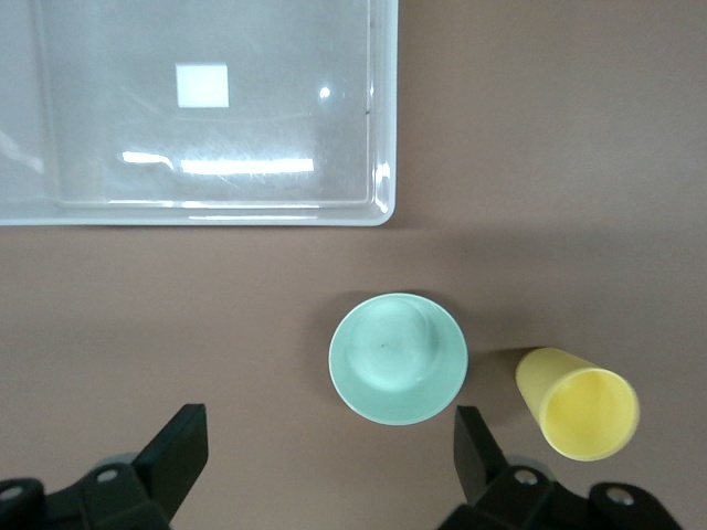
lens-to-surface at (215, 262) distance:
402 mm
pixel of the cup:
(579, 403)
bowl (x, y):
(398, 357)
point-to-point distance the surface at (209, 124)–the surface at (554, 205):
322 mm
